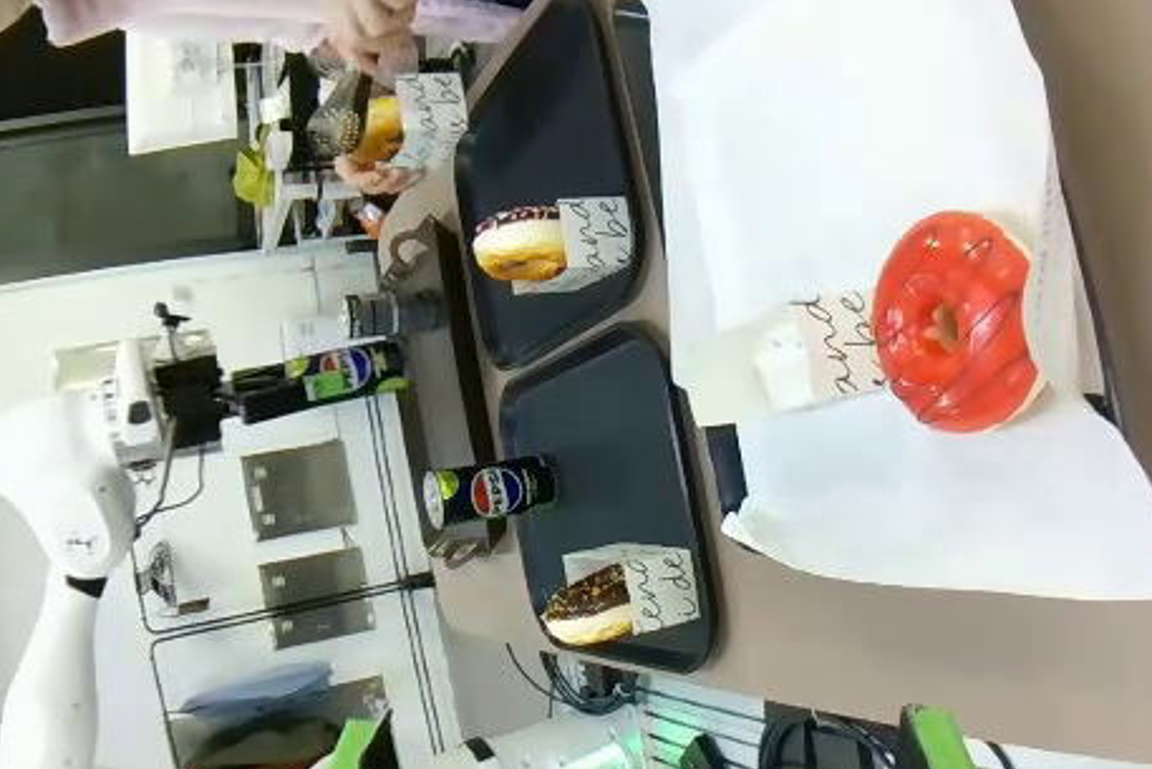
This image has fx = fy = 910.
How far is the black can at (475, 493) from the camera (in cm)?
84.8
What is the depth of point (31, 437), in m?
0.710
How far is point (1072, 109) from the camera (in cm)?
33.0
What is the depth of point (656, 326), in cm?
63.8
